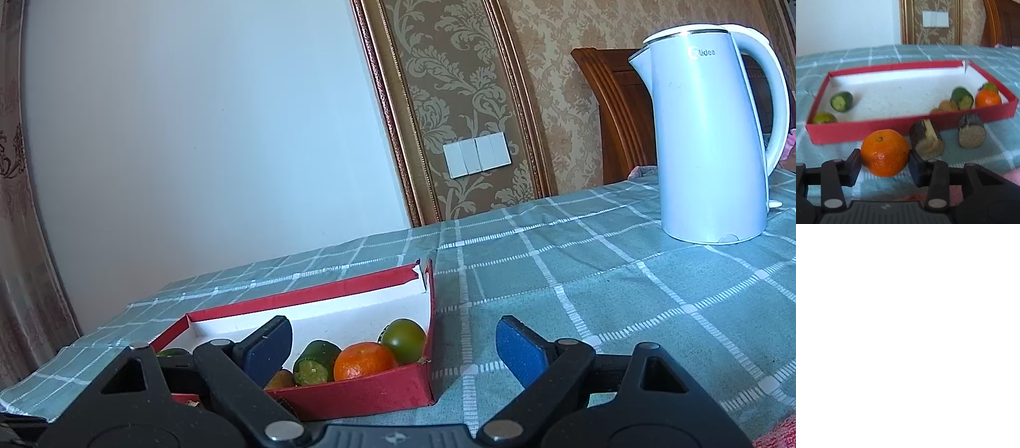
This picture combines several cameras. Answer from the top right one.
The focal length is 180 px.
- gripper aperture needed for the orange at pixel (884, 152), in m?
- 0.037 metres
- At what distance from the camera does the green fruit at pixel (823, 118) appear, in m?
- 0.210 metres
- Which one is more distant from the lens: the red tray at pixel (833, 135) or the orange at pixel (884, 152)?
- the red tray
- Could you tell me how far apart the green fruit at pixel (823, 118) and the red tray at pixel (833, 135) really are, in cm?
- 2.4 centimetres
